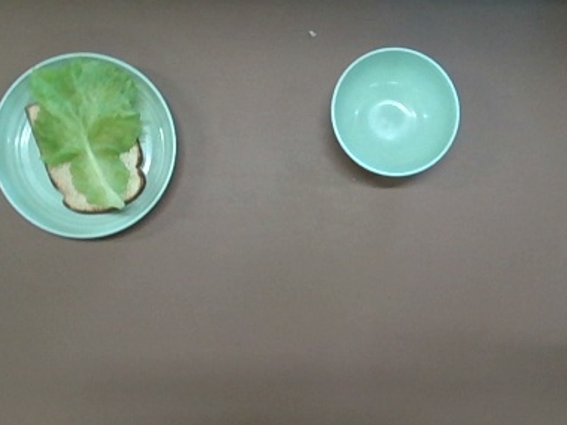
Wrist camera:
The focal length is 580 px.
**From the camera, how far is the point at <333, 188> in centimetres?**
65.6

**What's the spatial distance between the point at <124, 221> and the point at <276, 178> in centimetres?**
17.4

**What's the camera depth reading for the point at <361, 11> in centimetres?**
66.8

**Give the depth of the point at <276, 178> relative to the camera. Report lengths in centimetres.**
65.7

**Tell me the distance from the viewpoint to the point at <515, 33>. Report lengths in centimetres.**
66.4

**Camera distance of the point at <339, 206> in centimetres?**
65.4

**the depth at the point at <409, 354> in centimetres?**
64.3

